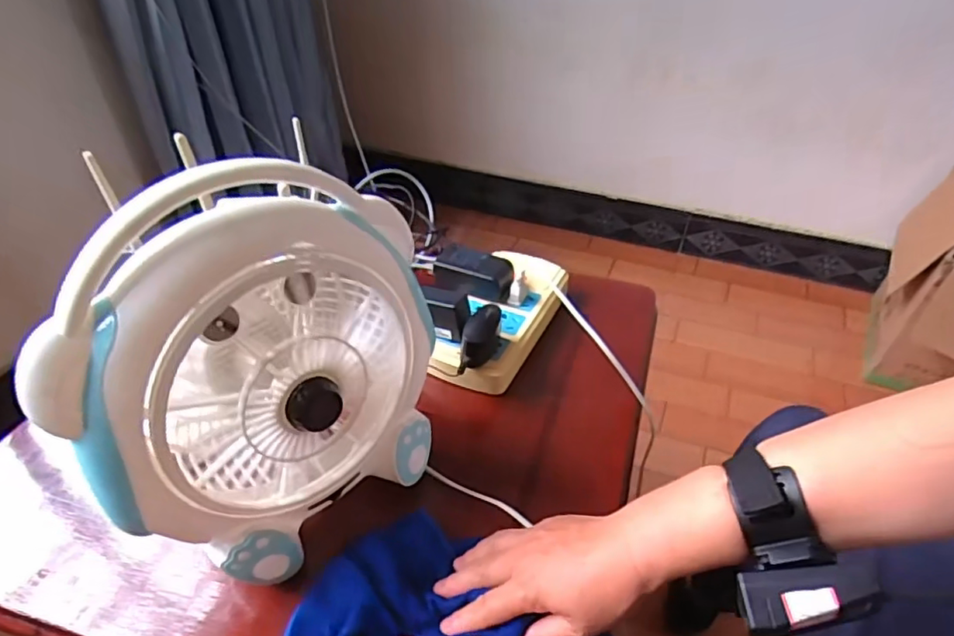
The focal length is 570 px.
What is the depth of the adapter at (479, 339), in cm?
56.0
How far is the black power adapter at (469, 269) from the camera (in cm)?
64.4
